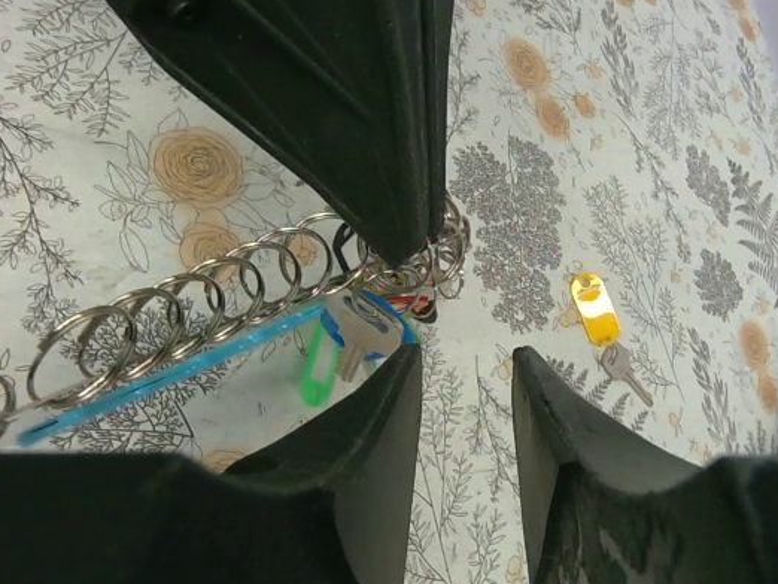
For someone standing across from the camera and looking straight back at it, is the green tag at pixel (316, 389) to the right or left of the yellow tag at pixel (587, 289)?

right

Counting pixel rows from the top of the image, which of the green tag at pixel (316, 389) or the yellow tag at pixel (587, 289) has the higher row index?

the green tag

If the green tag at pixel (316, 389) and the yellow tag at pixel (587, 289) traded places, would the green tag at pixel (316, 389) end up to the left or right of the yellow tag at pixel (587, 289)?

right

